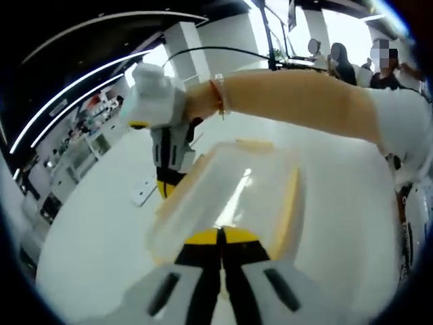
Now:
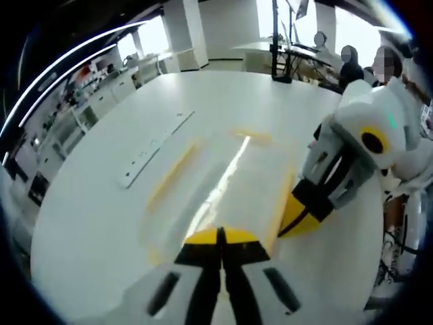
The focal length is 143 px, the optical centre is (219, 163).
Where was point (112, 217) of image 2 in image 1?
[124, 231]
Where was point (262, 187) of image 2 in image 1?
[271, 191]
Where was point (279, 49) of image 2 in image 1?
[277, 64]
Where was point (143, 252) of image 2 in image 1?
[153, 263]
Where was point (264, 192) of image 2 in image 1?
[273, 196]
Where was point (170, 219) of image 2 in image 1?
[181, 229]
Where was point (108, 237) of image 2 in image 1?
[119, 249]
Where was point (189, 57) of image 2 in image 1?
[195, 84]
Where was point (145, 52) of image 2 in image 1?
hidden
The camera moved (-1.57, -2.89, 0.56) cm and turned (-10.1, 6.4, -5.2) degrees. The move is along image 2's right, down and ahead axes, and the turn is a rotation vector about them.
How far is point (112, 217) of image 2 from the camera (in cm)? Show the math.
In image 1: (124, 231)
Lens distortion: too large to triangulate
Depth by eye ≈ 22.5 cm
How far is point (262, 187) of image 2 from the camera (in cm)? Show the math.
In image 1: (271, 191)
Lens distortion: small
Corrected for the turn = (271, 191) rotated by (10.1, -6.4, 5.2) degrees = (251, 169)
Shift in y = 169 - 187 = -18 px
Pixels from centre = 169 - 163 = 6 px
Depth = (focal length · move down - pixels from centre · move ahead) / shift = (143 · (-2.89) - 6 · 0.56) / (-18) = (-413.27 - 3.36) / (-18) = -416.63 / (-18) = 23.1 cm
